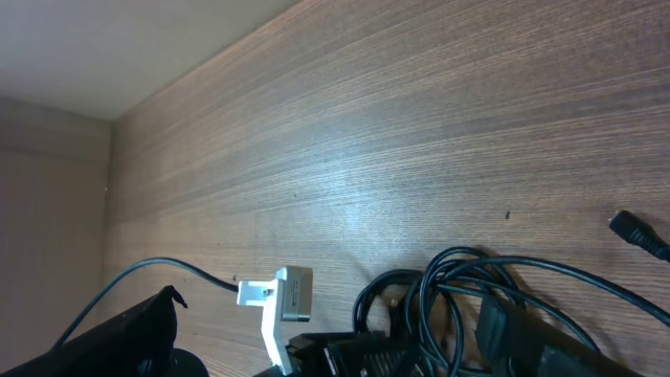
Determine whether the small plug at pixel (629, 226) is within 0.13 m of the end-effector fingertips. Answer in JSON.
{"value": false}
